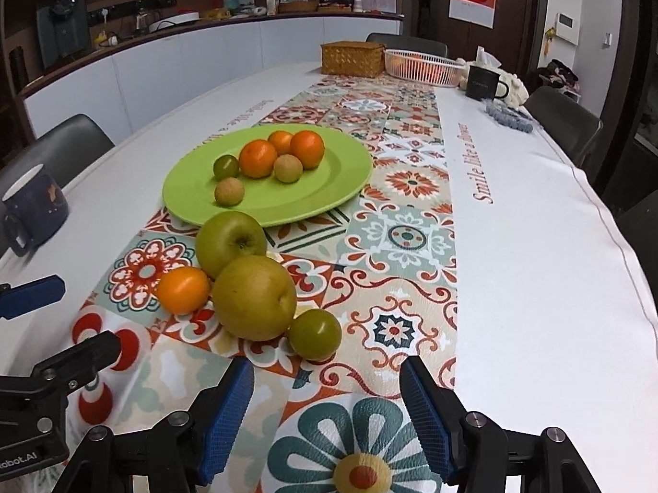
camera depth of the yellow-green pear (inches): 5.9
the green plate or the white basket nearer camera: green plate
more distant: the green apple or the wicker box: wicker box
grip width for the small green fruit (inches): 1.2
